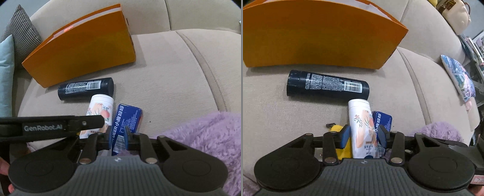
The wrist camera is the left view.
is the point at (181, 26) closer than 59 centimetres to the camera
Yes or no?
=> Yes.
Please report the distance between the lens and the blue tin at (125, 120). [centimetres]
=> The blue tin at (125, 120) sits about 14 centimetres away.
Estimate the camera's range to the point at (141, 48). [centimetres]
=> Approximately 22 centimetres.
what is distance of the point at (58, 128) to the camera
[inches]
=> It's 3 inches away.
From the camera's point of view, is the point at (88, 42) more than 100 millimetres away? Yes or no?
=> Yes.
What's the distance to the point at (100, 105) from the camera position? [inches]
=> About 6 inches from the camera.
